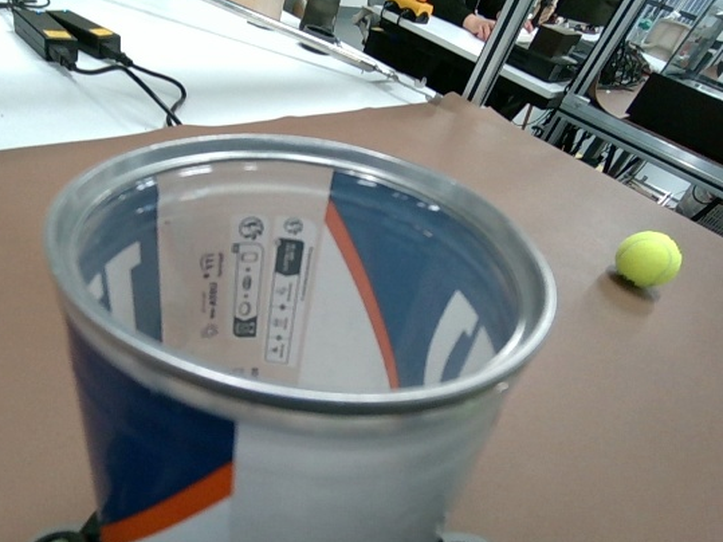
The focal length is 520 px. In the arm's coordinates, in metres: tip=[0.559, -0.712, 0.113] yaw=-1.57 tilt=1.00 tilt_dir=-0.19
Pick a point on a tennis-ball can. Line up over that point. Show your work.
Tennis-ball can: pixel (307, 319)
Where the gripper would land: below the image
Error right in the image ≈ 0.001 m
Error up in the image ≈ 0.041 m
Image right, in the arm's axes = (cos(yaw), sin(yaw)) = (cos(-1.57), sin(-1.57)) = (0.001, -1.000)
Image up, in the arm's axes = (-sin(yaw), cos(yaw)) = (1.000, 0.001)
Move = error right · image right + error up · image up = 0.001 · (0.001, -1.000) + 0.041 · (1.000, 0.001) = (0.041, -0.001) m
Goal = tip + move = (0.559, -0.712) + (0.041, -0.001) = (0.600, -0.713) m
Distance to move = √(0.041² + (-0.001)²) = 0.041 m
Lined up already (within 0.02 m)? 0.041 ≥ 0.02, so no
